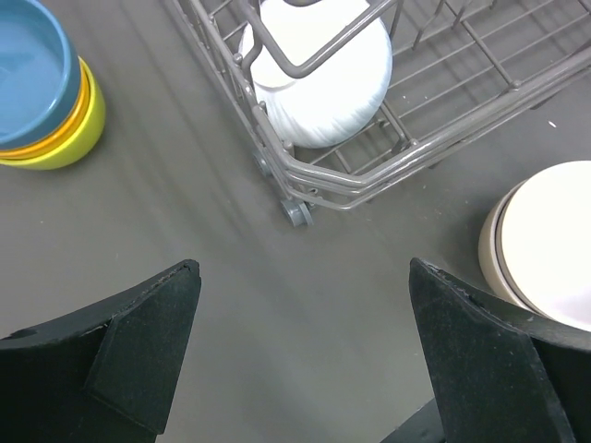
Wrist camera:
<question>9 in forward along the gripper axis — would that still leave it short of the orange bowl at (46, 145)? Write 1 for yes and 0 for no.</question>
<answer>0</answer>
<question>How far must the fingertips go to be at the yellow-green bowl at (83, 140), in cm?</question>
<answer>roughly 24.9 cm</answer>
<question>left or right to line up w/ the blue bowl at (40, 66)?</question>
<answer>Left, judging by the image.</answer>
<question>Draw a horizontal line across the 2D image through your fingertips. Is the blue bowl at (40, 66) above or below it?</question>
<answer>The blue bowl at (40, 66) appears above the fingertips in the 2D image.</answer>
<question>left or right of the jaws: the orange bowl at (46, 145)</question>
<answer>Looks like left.</answer>
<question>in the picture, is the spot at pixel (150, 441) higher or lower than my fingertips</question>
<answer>The spot at pixel (150, 441) is lower in the picture.</answer>
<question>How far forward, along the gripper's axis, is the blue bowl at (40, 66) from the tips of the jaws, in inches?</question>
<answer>Approx. 7.6 in.</answer>
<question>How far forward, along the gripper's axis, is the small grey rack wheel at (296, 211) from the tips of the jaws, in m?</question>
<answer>Around 0.116 m to go.</answer>
